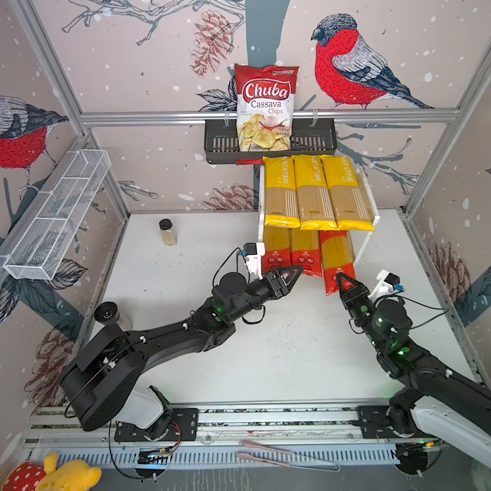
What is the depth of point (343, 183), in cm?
81.9
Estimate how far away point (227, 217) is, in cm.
125.9
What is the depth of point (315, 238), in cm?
91.7
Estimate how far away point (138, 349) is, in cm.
46.5
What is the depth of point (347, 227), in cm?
71.9
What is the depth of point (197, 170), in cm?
112.5
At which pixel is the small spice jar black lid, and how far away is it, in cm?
(169, 236), 108.9 cm
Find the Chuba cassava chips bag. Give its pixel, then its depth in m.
(260, 130), 0.890 m
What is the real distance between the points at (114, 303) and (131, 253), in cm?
30.6
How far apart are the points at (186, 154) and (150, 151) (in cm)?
12.6
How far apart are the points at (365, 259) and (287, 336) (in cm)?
42.0
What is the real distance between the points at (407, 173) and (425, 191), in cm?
10.4
